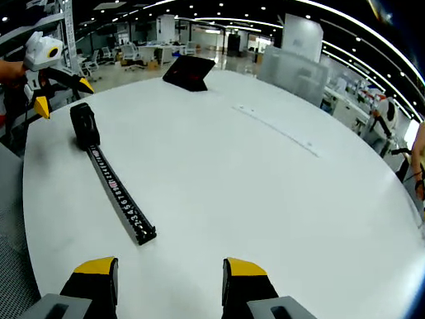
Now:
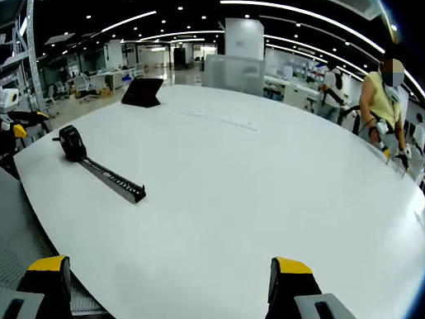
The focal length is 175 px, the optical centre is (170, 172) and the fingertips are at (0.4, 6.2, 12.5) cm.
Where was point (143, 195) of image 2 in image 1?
[152, 236]
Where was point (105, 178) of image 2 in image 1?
[108, 189]
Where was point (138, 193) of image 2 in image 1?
[145, 234]
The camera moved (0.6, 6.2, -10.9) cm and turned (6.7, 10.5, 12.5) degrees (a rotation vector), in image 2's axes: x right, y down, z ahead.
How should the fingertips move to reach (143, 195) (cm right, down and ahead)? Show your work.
Match in image 1: (152, 236)
Lens distortion: small
Without the rotation = (152, 236) rotated by (-6.7, -10.5, -12.5) degrees = (135, 269)
Shift in y = 269 − 195 = 74 px
Pixels from centre = 269 − 172 = 97 px
Depth = (focal length × move down − pixels from centre × move ahead) ÷ shift = (175 × 6.2 − 97 × (-10.9)) ÷ 74 = (1085 − (-1057.3)) ÷ 74 = 2142.3 ÷ 74 = 29.0 cm
Right of the camera = (x − centre x) × depth ÷ focal length = (143 − 170) × 29.0 ÷ 175 = -4.5 cm
Down from the camera = (y − centre y) × depth ÷ focal length = (195 − 172) × 29.0 ÷ 175 = 3.8 cm
From the fingertips = (right, down, depth) − fingertips = (-4.5, 3.8, 29.0) − (0.4, 6.2, 12.5) = (-4.9, -2.4, 16.5) cm
Is that point where the fingertips would close? no
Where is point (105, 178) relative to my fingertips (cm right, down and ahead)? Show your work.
Match in image 1: (108, 189)
Lens distortion: small
Without the rotation = (108, 189) rotated by (-6.7, -10.5, -12.5) degrees = (75, 231)
Shift in y = 231 − 178 = 53 px
Pixels from centre = 231 − 172 = 59 px
Depth = (focal length × move down − pixels from centre × move ahead) ÷ shift = (175 × 6.2 − 59 × (-10.9)) ÷ 53 = (1085 − (-643.1)) ÷ 53 = 1728.1 ÷ 53 = 32.6 cm
Right of the camera ≈ -12.7 cm
Down from the camera ≈ 1.2 cm
From the fingertips = (right, down, depth) − fingertips = (-12.7, 1.2, 32.6) − (0.4, 6.2, 12.5) = (-13.1, -5.0, 20.1) cm
Is that point where the fingertips would close? no
